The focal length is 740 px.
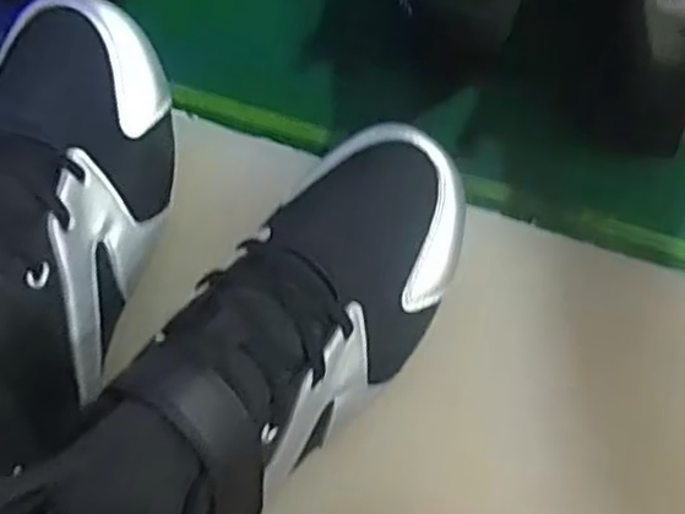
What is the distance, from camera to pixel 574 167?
1.374 feet

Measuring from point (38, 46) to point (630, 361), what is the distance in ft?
1.108

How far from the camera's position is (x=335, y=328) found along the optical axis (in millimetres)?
328

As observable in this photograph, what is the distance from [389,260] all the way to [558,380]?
0.127 meters

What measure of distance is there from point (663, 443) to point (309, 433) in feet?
0.615

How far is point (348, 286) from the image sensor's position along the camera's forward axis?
33.4 cm

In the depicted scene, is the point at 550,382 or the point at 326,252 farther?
the point at 550,382

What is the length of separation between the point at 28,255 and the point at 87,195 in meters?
0.038

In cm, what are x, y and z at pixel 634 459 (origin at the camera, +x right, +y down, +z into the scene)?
(15.6, 10.5, 38.9)

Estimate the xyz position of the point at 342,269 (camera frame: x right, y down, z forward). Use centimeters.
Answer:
(0.3, 0.4, 33.6)

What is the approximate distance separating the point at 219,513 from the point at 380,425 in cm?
9.6

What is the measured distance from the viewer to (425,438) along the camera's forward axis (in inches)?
15.53

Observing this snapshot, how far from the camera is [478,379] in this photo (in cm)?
39.5

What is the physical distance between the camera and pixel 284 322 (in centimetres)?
32.0

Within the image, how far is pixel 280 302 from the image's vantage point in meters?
0.322

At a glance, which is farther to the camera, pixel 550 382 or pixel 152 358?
pixel 550 382

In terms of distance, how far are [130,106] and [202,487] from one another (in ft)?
0.606

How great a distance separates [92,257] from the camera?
1.209ft

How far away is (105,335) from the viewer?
392 mm

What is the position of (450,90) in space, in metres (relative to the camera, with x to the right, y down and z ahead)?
(0.066, -0.100, 0.427)
